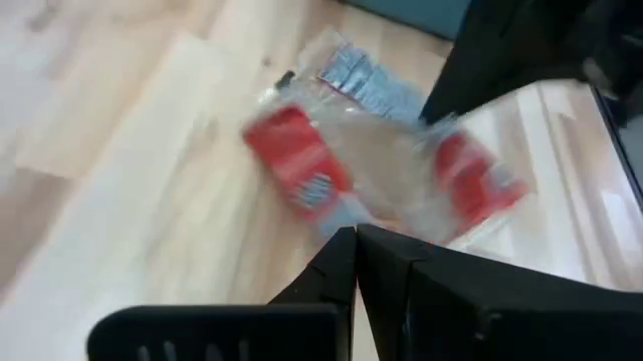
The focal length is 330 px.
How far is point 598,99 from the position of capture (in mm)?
426

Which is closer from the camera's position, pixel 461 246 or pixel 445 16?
pixel 461 246

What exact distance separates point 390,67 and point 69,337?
318 millimetres

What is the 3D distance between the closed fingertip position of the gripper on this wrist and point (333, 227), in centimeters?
8.4

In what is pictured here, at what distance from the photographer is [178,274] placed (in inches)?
7.05

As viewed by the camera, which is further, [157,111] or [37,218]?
[157,111]

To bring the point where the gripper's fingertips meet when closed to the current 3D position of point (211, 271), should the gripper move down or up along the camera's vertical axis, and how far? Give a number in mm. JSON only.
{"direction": "down", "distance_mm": 31}

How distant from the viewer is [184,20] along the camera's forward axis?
270mm

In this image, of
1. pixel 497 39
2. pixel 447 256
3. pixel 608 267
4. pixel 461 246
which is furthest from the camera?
pixel 608 267

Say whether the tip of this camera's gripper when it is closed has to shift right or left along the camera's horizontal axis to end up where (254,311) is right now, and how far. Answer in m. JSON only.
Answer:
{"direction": "left", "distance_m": 0.018}

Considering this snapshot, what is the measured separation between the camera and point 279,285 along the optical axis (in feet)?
0.635

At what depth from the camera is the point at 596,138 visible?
379mm

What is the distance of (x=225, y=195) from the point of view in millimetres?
210

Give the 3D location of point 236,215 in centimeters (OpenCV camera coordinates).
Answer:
(-5.5, 2.0, 20.6)

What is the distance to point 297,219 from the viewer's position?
21.8cm

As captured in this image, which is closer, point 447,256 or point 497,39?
point 447,256

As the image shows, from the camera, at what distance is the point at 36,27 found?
223mm

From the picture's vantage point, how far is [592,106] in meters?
0.412

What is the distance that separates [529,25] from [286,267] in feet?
0.599

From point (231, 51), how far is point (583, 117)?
1.357ft

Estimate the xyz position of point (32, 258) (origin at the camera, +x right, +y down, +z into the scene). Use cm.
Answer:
(-14.6, 3.7, 16.2)

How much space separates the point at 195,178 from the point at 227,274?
6.5 cm

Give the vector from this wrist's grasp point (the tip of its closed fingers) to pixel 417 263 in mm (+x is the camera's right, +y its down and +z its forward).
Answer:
(8, -3, -46)

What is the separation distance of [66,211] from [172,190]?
0.177ft

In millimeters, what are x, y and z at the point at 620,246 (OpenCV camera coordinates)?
(278, 59, 302)

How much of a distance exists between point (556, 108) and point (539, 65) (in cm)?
27.0

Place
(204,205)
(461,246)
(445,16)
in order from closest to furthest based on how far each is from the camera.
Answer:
(204,205), (461,246), (445,16)
